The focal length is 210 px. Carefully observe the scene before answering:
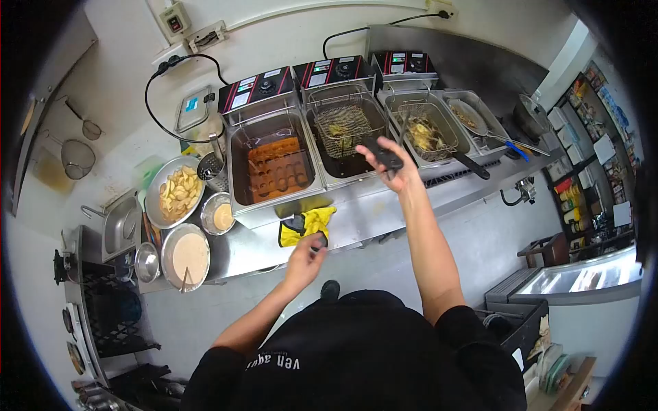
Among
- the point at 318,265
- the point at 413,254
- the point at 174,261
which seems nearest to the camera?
the point at 413,254

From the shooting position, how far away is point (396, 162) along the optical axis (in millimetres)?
364

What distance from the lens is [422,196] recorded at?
0.37 metres

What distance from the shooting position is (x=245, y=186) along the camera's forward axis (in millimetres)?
674

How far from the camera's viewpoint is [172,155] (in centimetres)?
81.2

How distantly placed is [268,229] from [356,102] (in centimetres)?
54.0

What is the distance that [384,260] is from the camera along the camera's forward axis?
1464 mm

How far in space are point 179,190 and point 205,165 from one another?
0.616ft

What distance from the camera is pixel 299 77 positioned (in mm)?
558

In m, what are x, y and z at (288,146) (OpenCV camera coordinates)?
(-0.148, -0.253, 0.740)

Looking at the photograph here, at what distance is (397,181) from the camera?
1.306 ft

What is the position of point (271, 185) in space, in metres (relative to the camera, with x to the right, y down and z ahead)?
(-0.194, -0.100, 0.695)

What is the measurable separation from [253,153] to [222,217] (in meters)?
0.26

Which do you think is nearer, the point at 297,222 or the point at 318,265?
the point at 318,265

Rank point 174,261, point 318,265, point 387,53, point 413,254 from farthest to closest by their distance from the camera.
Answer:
point 174,261, point 387,53, point 318,265, point 413,254

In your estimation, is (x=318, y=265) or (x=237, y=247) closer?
(x=318, y=265)

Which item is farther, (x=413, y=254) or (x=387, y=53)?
(x=387, y=53)

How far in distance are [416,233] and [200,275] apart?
26.92 inches

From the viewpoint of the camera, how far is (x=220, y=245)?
2.223 feet

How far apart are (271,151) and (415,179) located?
1.767 feet

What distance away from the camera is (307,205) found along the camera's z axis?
67.2cm

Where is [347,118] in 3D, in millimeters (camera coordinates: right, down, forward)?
(63, -320, 649)

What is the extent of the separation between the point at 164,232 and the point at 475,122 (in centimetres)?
139.6
